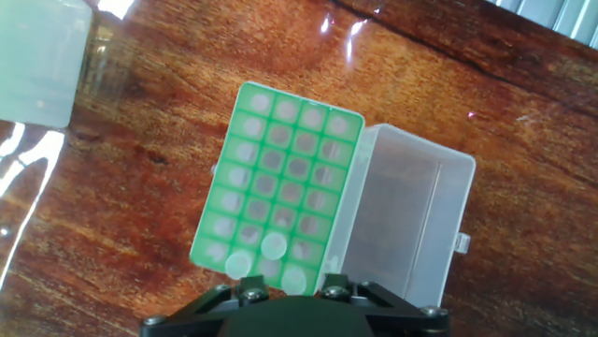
Estimate the distance from the camera to the spot at pixel (300, 33). [cm] 41.3 cm.
Estimate the distance from the camera to the spot at pixel (563, 54). [cm] 41.4 cm.
Estimate the distance from the camera to the spot at pixel (503, 40). [cm] 41.5 cm.
Estimate the distance from the camera to the spot at pixel (334, 132). [cm] 27.5 cm.
Estimate the distance from the camera to the spot at pixel (363, 17). [cm] 41.3 cm.
Estimate the distance from the camera to the spot at pixel (574, 261). [cm] 41.0 cm.
Distance of the spot at pixel (291, 136) from the lens? [cm] 27.5 cm.
